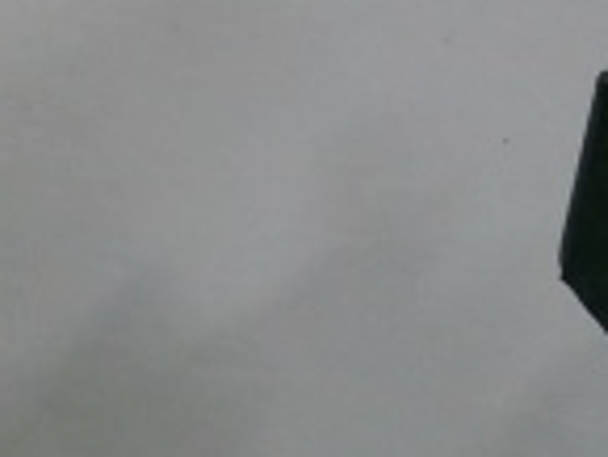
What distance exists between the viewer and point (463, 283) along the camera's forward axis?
0.147 meters

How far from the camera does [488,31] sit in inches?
6.87

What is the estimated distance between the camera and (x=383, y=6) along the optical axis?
17.4cm

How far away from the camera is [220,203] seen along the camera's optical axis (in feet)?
0.479

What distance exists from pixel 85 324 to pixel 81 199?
0.072 feet

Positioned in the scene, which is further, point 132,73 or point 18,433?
point 132,73

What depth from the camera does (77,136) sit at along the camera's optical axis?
0.148 m

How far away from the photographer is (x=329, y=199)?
15.0cm

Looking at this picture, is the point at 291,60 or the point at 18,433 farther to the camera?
the point at 291,60

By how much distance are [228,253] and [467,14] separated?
70 millimetres

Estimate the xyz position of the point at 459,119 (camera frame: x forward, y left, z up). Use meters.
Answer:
(0.163, -0.026, 0.019)

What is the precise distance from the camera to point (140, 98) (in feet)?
0.505

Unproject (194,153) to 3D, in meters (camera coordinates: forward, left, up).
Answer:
(0.150, 0.018, 0.013)

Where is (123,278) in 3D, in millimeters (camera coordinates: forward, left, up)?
(137, 28, -8)

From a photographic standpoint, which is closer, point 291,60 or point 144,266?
point 144,266

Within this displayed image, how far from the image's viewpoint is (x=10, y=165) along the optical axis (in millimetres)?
143

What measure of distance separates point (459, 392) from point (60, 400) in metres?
0.057

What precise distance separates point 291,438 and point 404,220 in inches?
1.63

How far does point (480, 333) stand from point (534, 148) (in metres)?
0.038

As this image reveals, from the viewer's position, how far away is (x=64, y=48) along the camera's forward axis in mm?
157

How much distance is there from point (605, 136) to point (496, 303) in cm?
4.9
